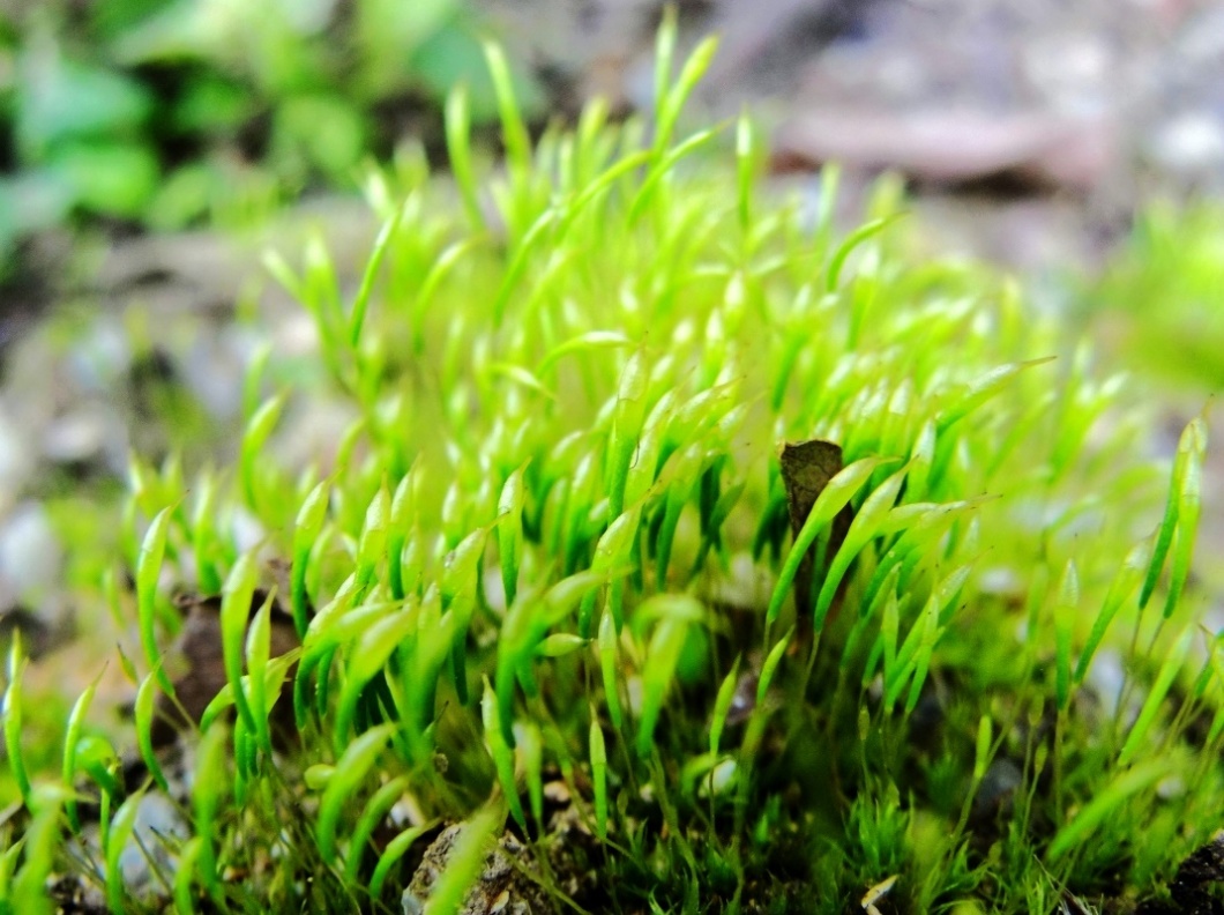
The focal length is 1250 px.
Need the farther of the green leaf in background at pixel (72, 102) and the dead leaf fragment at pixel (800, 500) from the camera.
The more distant is the green leaf in background.
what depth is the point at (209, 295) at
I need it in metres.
Looks like 0.05 metres.
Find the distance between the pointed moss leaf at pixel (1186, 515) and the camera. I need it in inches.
Roughly 1 inch.
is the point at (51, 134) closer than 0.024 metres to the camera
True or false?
False
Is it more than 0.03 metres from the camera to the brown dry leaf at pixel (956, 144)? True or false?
True
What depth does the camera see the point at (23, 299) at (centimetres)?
Depth: 6 centimetres.
